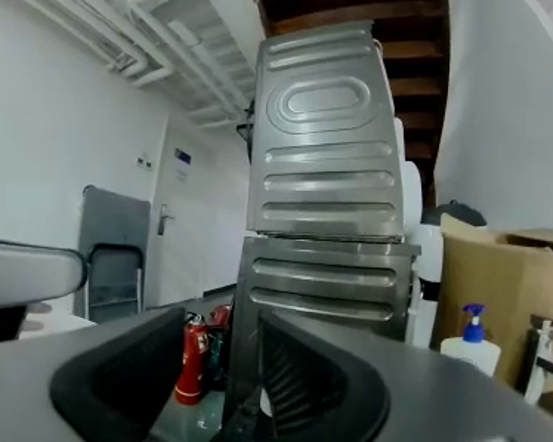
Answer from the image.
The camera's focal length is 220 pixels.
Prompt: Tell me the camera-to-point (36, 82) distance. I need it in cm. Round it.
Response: 77cm

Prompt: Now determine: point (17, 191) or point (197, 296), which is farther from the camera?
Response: Point (197, 296)

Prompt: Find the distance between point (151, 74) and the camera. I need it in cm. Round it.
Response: 151cm

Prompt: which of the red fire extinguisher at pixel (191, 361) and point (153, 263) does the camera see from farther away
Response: Point (153, 263)

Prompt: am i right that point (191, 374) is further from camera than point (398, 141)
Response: Yes

